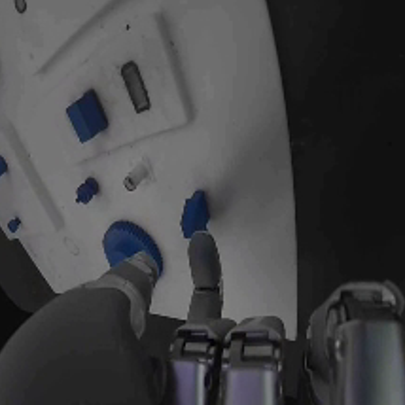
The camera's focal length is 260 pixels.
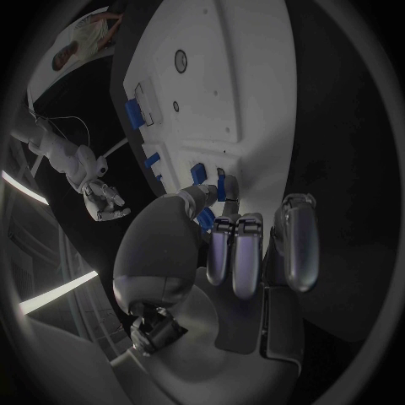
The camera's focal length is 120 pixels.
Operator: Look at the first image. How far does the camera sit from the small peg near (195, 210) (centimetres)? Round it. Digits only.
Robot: 16
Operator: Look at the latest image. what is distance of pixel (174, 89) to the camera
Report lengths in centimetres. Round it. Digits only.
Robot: 12
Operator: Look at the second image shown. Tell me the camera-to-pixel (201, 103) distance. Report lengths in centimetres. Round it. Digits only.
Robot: 10
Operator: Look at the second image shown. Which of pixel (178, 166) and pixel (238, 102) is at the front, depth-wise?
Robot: pixel (238, 102)
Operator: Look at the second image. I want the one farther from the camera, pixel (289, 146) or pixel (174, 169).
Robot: pixel (174, 169)
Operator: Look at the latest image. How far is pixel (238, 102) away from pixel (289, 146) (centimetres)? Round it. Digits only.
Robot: 5
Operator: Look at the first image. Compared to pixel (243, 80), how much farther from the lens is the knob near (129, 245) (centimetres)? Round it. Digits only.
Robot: 8
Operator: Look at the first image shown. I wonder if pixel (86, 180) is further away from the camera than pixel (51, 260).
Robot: nope
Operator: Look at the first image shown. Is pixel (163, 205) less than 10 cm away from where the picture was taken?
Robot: nope
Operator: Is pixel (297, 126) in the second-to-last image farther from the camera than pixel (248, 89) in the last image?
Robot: yep
